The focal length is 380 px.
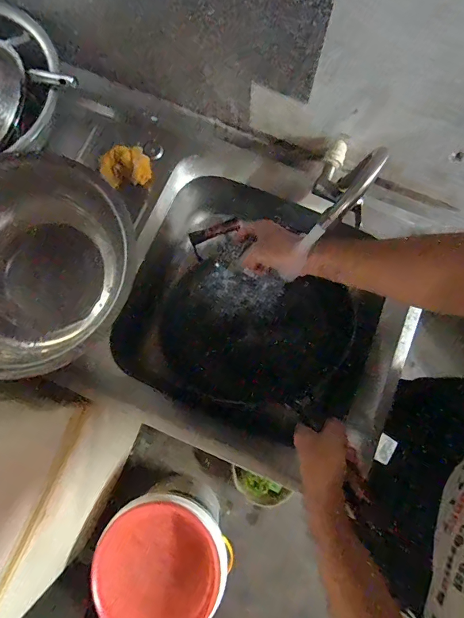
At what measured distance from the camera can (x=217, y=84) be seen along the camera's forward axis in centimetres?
61.4

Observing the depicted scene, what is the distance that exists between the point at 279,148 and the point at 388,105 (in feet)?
0.754

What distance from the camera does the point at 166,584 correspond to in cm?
103.3

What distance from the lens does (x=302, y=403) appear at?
663 millimetres

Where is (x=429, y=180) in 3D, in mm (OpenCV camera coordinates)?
(327, -215, 619)

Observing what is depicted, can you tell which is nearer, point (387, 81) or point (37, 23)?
point (387, 81)

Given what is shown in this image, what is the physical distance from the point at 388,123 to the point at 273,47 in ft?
0.638

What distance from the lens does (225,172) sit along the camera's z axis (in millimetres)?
709

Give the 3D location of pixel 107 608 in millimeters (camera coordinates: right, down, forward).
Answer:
(-298, 715, 951)

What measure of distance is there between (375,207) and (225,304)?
1.083 feet

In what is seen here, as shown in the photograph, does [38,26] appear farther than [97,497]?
No

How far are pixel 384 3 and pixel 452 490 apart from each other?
0.527 metres

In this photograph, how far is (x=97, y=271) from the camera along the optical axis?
67.2cm

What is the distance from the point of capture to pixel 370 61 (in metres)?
0.455

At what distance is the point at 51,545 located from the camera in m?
0.959

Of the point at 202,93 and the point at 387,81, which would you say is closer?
the point at 387,81

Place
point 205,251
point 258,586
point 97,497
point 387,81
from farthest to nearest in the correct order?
point 258,586
point 97,497
point 205,251
point 387,81

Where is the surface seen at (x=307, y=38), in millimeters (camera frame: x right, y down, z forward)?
(96, -347, 467)

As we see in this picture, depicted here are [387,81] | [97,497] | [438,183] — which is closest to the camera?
[387,81]

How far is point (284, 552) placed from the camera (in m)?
1.334

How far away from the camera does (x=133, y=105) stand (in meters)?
0.723

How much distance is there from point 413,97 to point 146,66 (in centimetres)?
45.4

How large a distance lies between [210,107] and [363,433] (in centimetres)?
62.7
